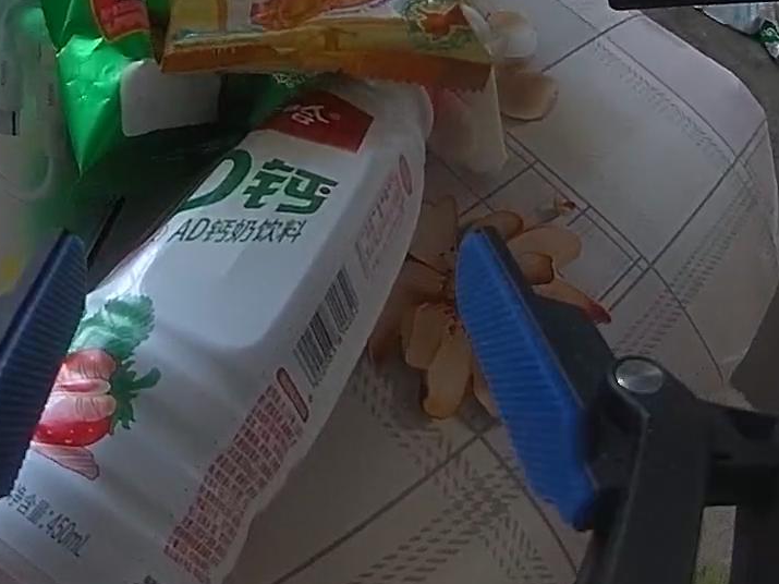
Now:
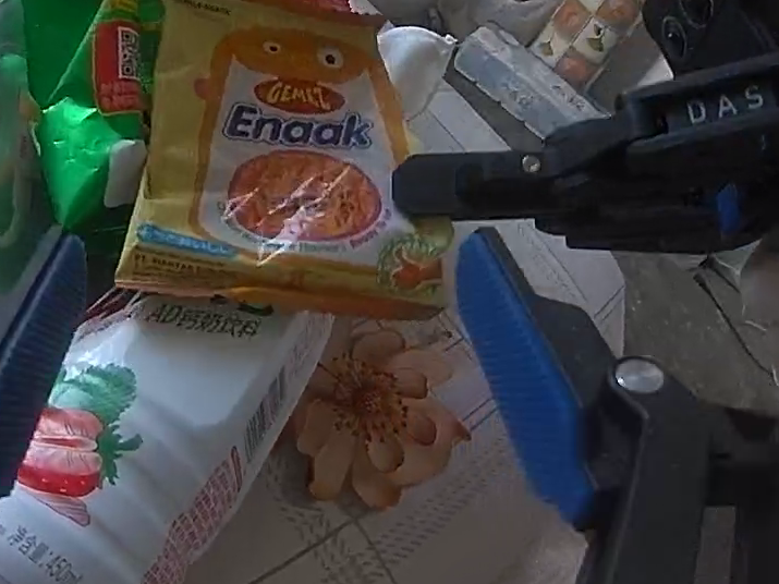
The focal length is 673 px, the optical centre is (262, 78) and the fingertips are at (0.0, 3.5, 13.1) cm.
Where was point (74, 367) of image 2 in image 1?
[95, 305]
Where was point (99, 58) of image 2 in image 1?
out of view
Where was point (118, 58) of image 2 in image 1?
out of view
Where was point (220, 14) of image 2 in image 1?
out of view
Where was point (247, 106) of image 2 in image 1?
out of view
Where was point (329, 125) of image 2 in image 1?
out of view
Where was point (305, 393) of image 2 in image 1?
[396, 297]
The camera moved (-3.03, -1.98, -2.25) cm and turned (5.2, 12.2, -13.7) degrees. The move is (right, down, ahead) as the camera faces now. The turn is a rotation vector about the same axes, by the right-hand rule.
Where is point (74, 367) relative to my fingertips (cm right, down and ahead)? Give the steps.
Match in image 1: (95, 305)
Lens distortion: large, but it has little effect on this depth
Without the rotation = (95, 305) rotated by (-5.2, -12.2, 13.7) degrees = (-142, 328)
Shift in x = -142 − 74 = -216 px
Pixels from centre = -142 − 262 = -404 px
Depth = (focal length × move right − pixels from centre × move ahead) ÷ shift = (673 × (-3.03) − (-404) × (-2.25)) ÷ (-216) = (-2039.19 − 909) ÷ (-216) = -2948.19 ÷ (-216) = 13.6 cm
Right of the camera ≈ -4.2 cm
Down from the camera ≈ 6.5 cm
From the fingertips = (right, down, depth) − fingertips = (-4.2, 6.5, 13.6) − (0.0, 3.5, 13.1) = (-4.2, 3.0, 0.5) cm
Between the fingers? no
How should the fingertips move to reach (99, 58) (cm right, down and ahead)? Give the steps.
Match in image 1: out of view, so can't triangulate
Depth by eye ≈ 19.3 cm
Right of the camera = (x − centre x) × depth ÷ focal length = (99 − 262) × 19.3 ÷ 673 = -4.7 cm
Down from the camera = (y − centre y) × depth ÷ focal length = (58 − 78) × 19.3 ÷ 673 = -0.6 cm
From the fingertips = (right, down, depth) − fingertips = (-4.7, -0.6, 19.3) − (0.0, 3.5, 13.1) = (-4.7, -4.1, 6.2) cm
Between the fingers? no
